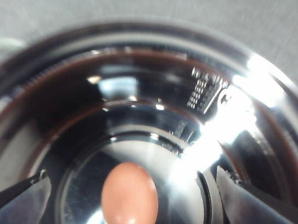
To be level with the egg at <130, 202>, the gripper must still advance 2.4 centimetres.
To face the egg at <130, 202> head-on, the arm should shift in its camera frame down.
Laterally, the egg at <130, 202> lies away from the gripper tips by 0.4 centimetres left.
